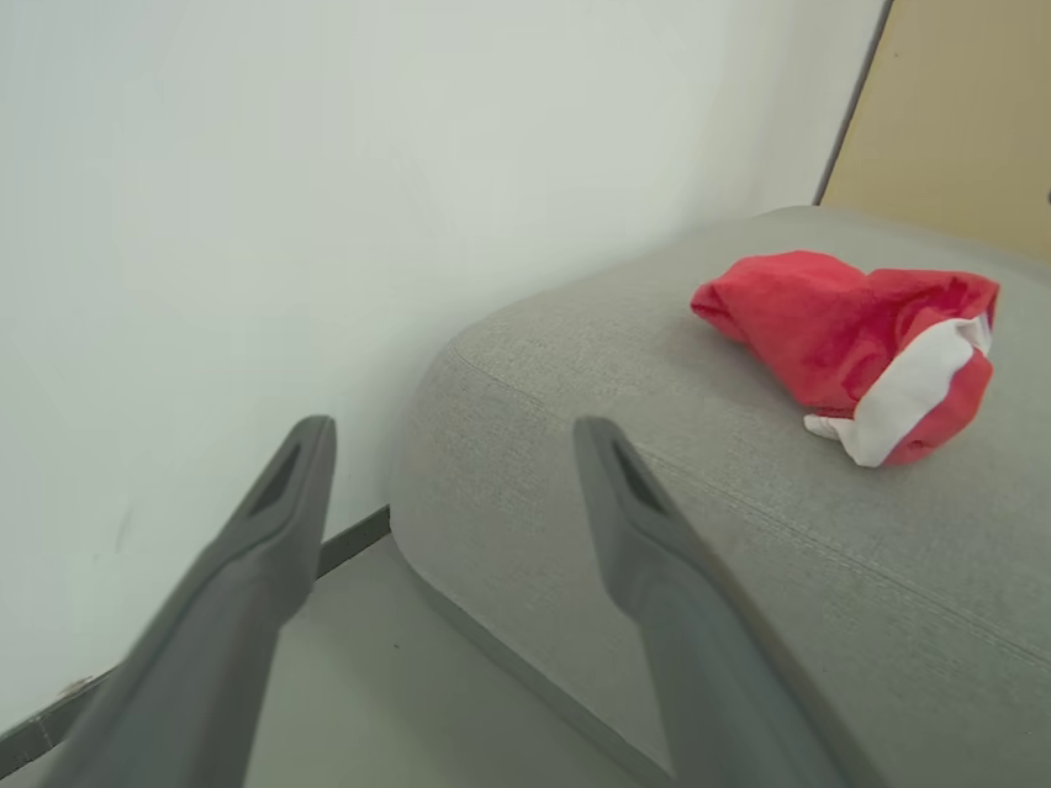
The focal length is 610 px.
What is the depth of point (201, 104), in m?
0.384
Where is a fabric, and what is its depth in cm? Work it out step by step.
Position in the image: (870, 339)
Edges: (827, 437), (851, 267)
Apparent size = √((851 − 827)² + (437 − 267)²) = 172 px
Actual size ≈ 10.9 cm
Distance = focal length × actual size / apparent size = 610 × 10.9 / 172 = 38.7 cm
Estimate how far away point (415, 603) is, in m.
0.661
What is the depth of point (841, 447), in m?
0.380
